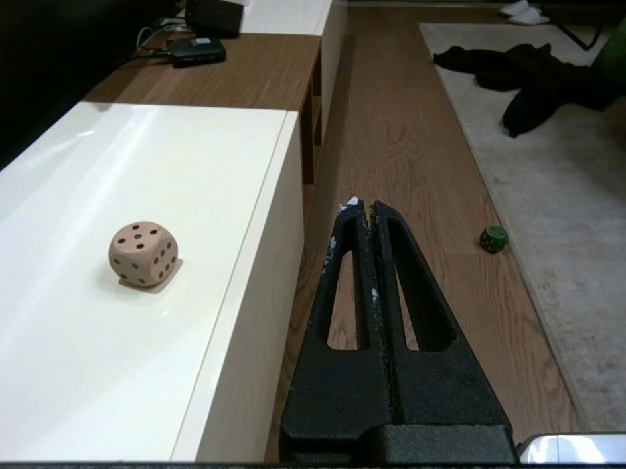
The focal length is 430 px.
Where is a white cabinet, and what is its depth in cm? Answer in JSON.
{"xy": [38, 349], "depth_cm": 36.7}
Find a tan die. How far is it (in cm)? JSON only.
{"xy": [143, 253], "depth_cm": 38.3}
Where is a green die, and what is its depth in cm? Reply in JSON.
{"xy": [492, 239], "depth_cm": 100.3}
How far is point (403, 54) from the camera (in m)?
1.949
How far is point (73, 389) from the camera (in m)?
0.342
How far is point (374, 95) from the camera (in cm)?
164.5
